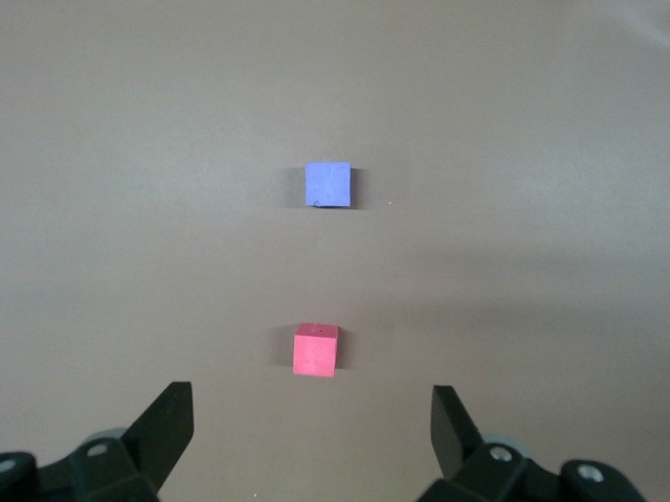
[request] would 26 centimetres of forward travel leave the gripper short of the pinkish-red cube at (314, 348)
Return a boolean.
[reply] true
[request] Figure out the distance from the fingertips to the purple-blue cube at (328, 186).
[reply] 41.8 centimetres
